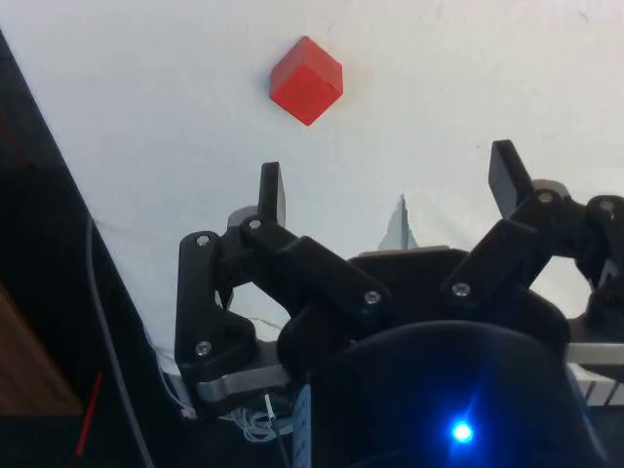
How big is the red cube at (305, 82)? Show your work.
True size: about 6.7 cm
Opposite edges: (283, 107), (330, 56)
Size in pixels = sqrt((330 - 283)^2 + (107 - 56)^2) = 69 px
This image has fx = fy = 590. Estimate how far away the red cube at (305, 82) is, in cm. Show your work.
Distance = focal length * true size / size in pixels = 590 * 6.7 / 69 = 57.3 cm
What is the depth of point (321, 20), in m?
0.54
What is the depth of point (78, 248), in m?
1.55
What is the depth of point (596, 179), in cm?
67.6
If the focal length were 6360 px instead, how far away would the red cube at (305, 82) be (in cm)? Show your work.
Distance = focal length * true size / size in pixels = 6360 * 6.7 / 69 = 617.6 cm
